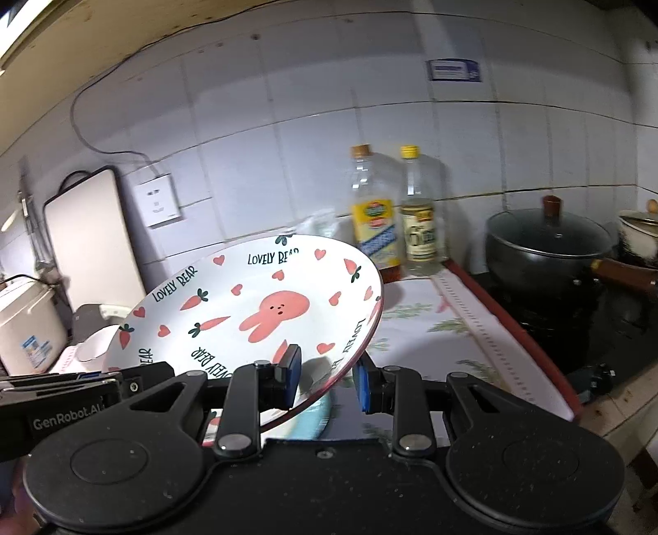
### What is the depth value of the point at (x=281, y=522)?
3.8 cm.

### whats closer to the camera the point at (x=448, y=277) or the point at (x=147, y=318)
The point at (x=147, y=318).

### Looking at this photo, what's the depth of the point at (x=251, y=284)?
23.8 cm.

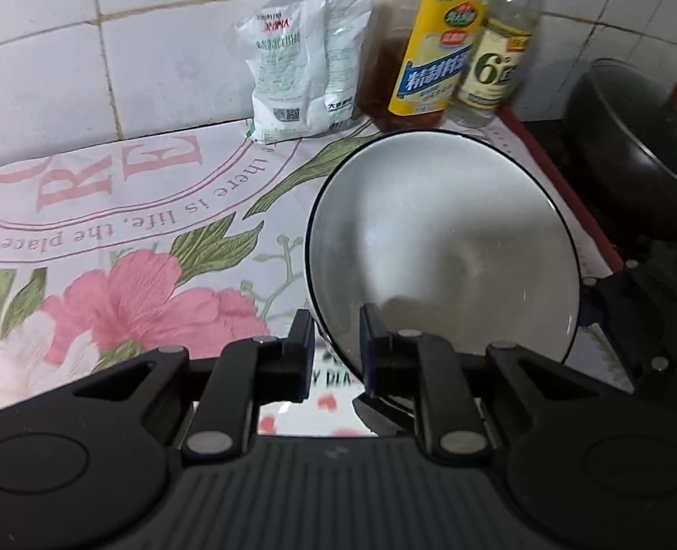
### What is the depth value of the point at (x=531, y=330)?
17.8 cm.

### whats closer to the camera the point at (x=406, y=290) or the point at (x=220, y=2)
The point at (x=406, y=290).

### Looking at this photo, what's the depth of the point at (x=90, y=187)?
32.6 cm.

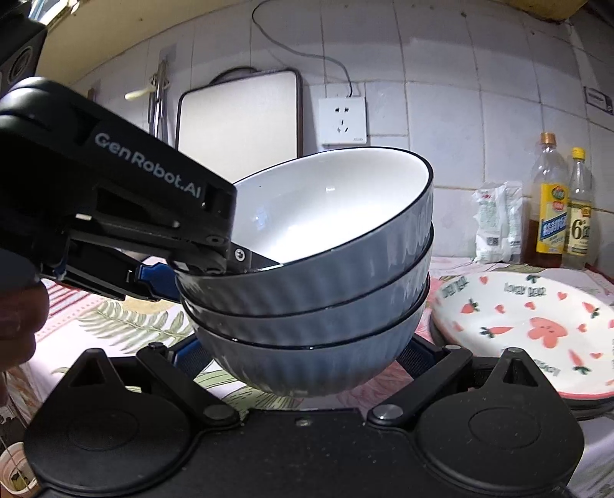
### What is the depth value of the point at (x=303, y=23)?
42.3 cm.

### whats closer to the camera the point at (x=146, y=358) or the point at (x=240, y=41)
The point at (x=146, y=358).

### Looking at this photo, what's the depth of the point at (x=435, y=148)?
44.9 cm.

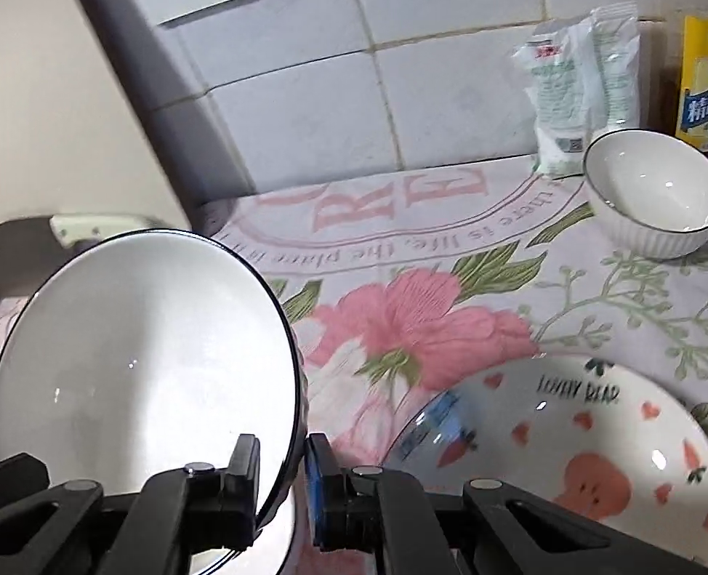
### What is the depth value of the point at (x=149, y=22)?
39.2 cm.

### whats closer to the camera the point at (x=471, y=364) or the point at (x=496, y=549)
The point at (x=496, y=549).

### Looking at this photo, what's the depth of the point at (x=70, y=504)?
7.5 cm.

